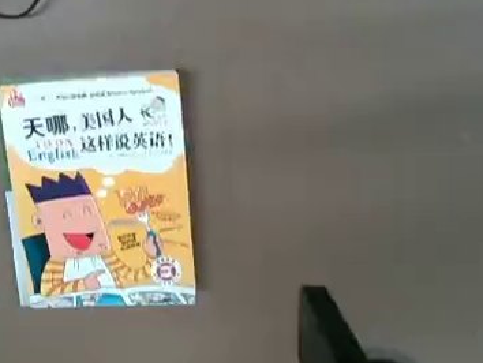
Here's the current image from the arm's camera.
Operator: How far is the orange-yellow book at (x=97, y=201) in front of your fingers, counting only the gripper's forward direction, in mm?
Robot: Something like 368 millimeters.
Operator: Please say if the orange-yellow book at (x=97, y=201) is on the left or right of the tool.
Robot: The answer is left.
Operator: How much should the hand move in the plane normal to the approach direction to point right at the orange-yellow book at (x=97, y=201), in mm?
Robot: You'd move 75 millimeters left and 77 millimeters down.
